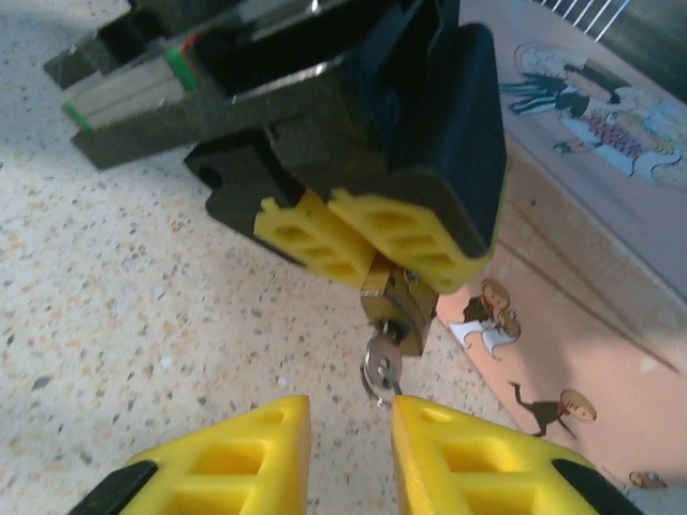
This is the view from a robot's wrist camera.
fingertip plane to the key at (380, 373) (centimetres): 2.2
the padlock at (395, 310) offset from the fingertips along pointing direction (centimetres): 2.6
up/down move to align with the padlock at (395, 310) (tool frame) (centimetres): 1.2 up
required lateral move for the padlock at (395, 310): right
